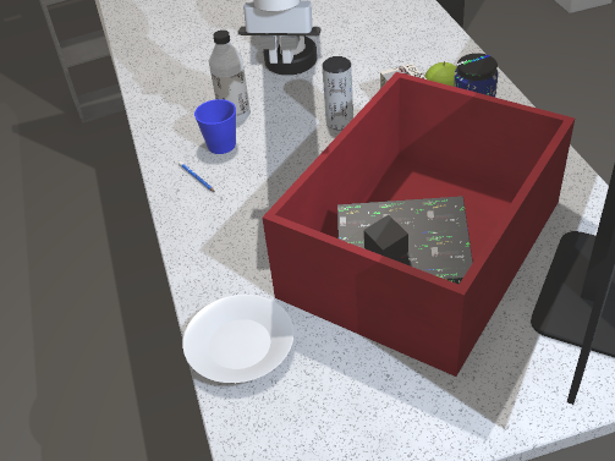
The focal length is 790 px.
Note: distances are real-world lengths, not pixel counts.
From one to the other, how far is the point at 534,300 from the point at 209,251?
51.6cm

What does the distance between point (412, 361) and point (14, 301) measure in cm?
150.2

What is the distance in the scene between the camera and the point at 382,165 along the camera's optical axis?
1.37 meters

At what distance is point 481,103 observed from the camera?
1.25m

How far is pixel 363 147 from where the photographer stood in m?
1.28

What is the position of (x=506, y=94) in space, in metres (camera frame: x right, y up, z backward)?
(0.386, 0.263, -1.538)

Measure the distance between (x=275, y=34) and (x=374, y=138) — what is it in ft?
0.79

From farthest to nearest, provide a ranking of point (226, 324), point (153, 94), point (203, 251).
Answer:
point (153, 94), point (203, 251), point (226, 324)

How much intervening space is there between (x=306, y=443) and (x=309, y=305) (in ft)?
0.72

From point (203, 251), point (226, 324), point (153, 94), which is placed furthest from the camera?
point (153, 94)

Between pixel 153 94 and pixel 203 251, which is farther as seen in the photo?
pixel 153 94

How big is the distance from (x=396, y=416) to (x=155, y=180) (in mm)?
651

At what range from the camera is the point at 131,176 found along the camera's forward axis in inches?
102.35

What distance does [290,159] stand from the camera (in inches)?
56.94

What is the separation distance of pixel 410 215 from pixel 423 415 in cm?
29.9

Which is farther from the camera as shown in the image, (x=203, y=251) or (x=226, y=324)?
(x=203, y=251)

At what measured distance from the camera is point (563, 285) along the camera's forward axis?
116.9cm

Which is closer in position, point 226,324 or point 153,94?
point 226,324

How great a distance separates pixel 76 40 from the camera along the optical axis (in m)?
2.79

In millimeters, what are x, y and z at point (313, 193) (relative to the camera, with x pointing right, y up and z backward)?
(9, 55, -1174)

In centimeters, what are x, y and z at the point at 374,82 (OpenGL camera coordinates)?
(13.6, 30.0, -160.4)

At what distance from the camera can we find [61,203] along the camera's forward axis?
2.53 meters

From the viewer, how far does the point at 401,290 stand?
1022 mm
